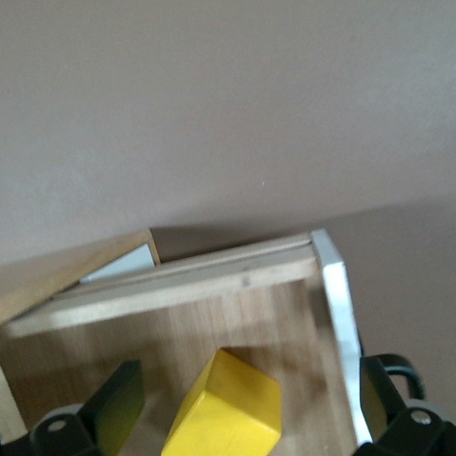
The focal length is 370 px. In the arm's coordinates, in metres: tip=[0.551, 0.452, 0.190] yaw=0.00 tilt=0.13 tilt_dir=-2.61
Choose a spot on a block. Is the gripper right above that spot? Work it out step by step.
Block: pixel (223, 413)
Spot straight below the gripper: (269, 305)
Gap right in the picture ≈ -0.019 m
Gap up in the picture ≈ -0.040 m
Picture right, in the arm's axes = (cos(yaw), sin(yaw)) = (cos(0.00), sin(0.00)) = (1.000, 0.000)
Picture up, in the arm's axes = (-sin(yaw), cos(yaw)) = (0.000, 1.000)
Move = gap right × picture right + gap up × picture up = -0.019 × (1.000, 0.000) + (-0.040) × (0.000, 1.000) = (-0.019, -0.040) m
Target = tip + move = (0.551, 0.452) + (-0.019, -0.040) = (0.532, 0.412) m
Distance to move = √((-0.019)² + (-0.040)²) = 0.044 m
Lined up (within 0.02 m)? 0.044 ≥ 0.02, so no
